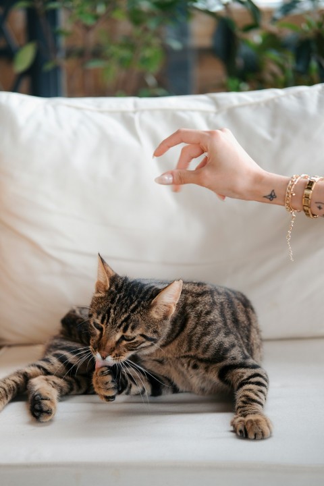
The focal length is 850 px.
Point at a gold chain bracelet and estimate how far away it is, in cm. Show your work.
Location: (291, 209)
Edges: (291, 260), (295, 174)
Size in the image = sqrt((295 - 291)^2 + (260 - 174)^2) = 86 px
Actual size ≈ 13.0 cm
Distance = focal length * actual size / size in the image = 850 * 13.0 / 86 = 128.5 cm
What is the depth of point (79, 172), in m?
1.374
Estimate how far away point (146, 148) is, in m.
1.388
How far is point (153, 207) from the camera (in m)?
1.374
